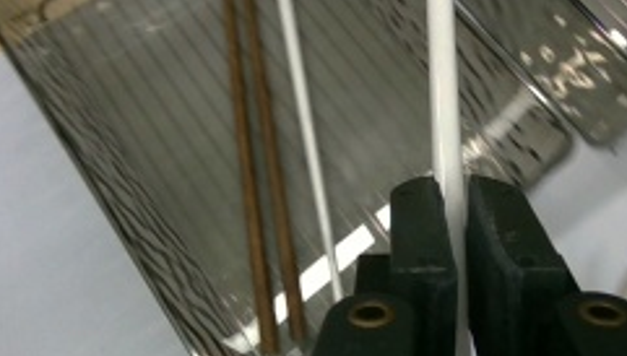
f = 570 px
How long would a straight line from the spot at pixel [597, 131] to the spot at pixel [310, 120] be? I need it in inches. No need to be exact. 6
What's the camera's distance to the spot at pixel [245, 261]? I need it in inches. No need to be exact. 11
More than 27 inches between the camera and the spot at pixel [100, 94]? no
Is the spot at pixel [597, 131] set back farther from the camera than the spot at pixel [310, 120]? no
